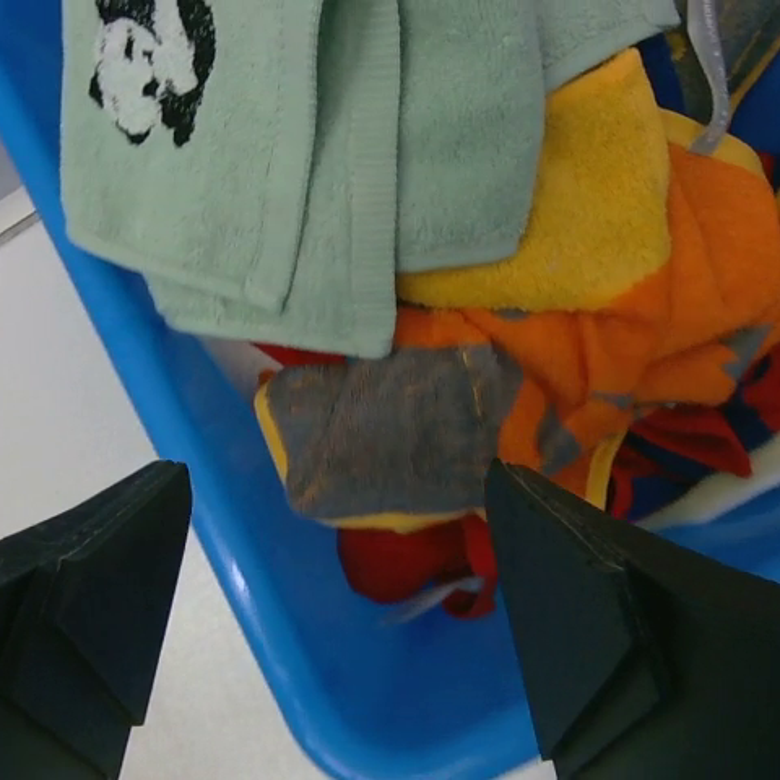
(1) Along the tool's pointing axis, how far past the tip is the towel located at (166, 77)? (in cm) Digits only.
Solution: 12.9
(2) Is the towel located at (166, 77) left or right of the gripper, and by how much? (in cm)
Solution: 5.3 to the left
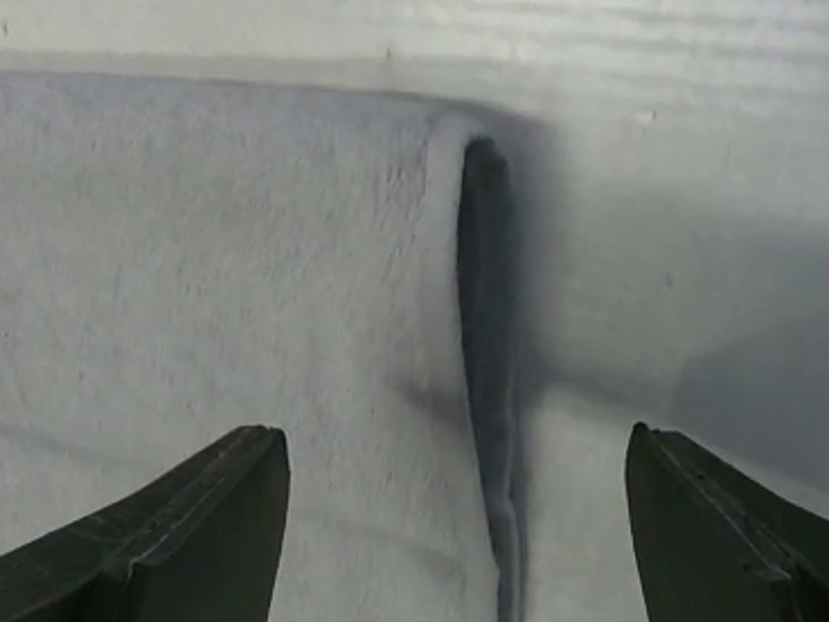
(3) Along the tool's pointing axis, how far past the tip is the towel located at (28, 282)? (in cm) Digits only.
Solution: 7.5
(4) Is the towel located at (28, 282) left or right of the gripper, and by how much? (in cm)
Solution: 10.9 to the left
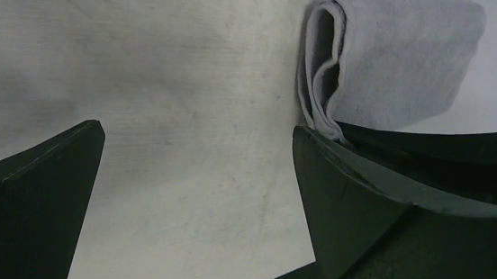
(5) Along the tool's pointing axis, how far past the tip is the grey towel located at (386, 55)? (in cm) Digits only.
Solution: 12.0
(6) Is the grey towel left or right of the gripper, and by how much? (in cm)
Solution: 14.6 to the right
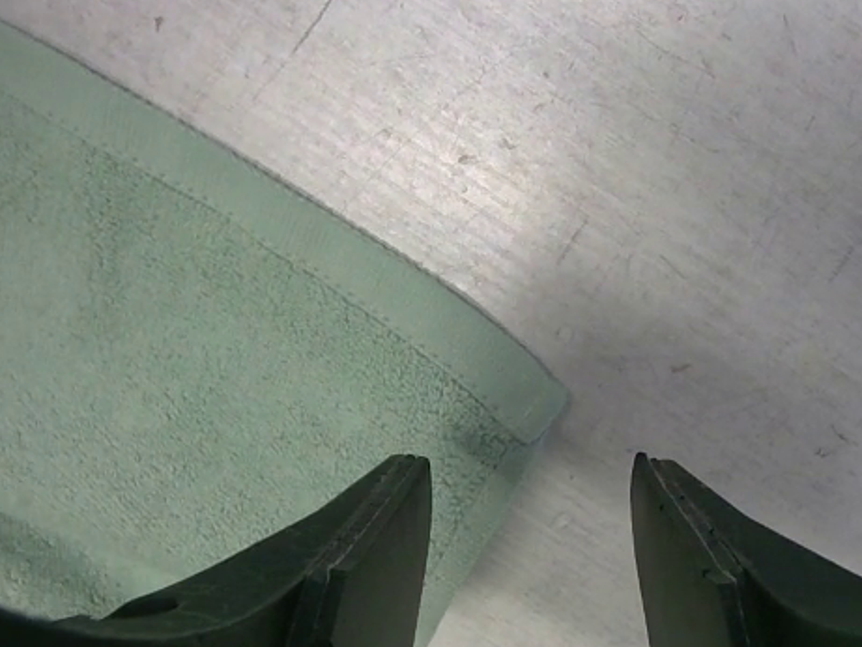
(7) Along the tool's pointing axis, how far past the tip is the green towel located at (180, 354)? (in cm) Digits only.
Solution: 4.4
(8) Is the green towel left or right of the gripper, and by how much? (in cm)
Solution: 8.8 to the left
